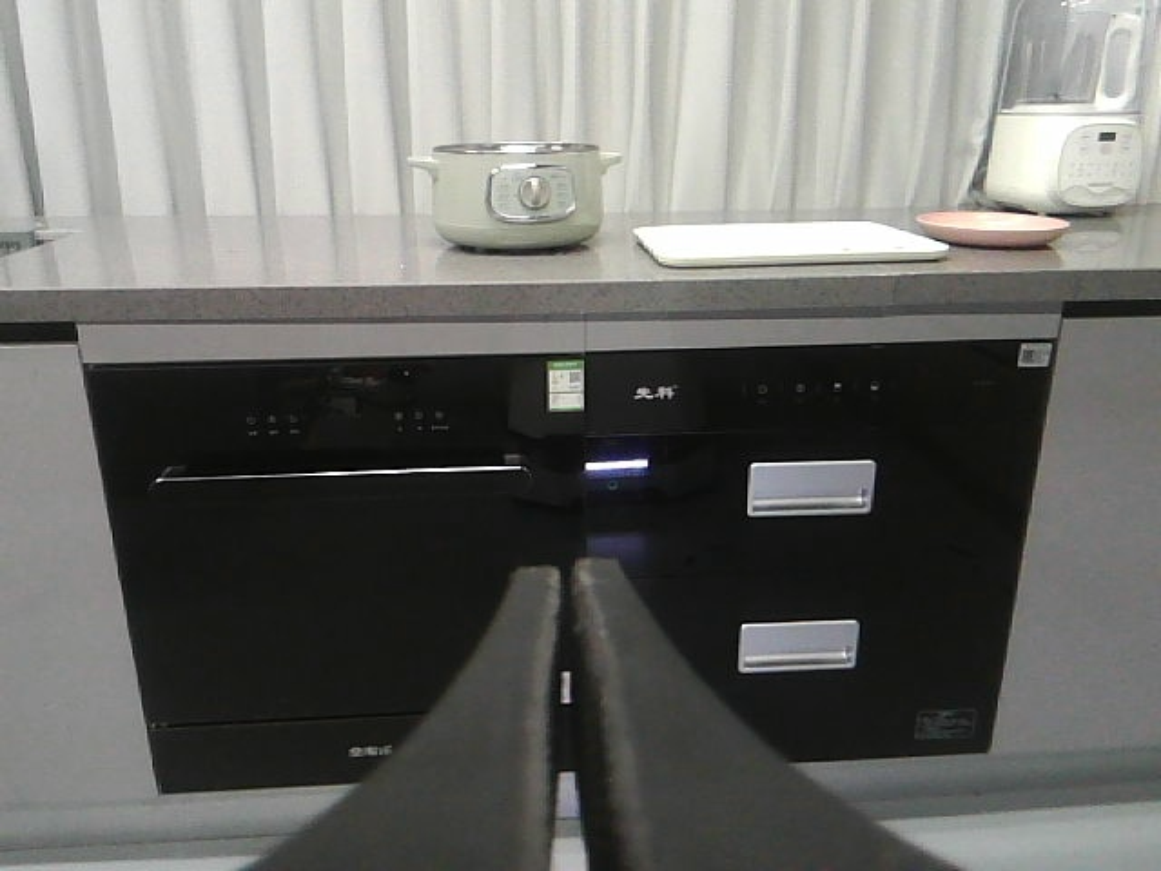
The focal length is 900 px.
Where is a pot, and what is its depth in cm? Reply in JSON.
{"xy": [501, 195], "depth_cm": 117.2}
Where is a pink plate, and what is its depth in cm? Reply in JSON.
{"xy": [962, 227], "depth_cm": 128.5}
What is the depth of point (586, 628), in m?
0.102
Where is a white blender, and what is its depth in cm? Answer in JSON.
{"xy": [1065, 131], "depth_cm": 141.3}
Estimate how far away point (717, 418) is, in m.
1.131
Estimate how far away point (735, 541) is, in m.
1.190
